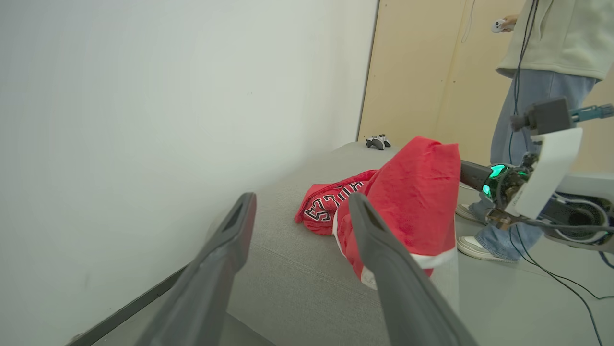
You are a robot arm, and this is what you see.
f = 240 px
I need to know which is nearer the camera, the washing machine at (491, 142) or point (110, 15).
Not visible
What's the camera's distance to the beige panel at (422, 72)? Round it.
About 73 inches
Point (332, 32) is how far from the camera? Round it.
About 52 inches
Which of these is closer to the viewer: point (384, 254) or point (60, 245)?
Point (384, 254)
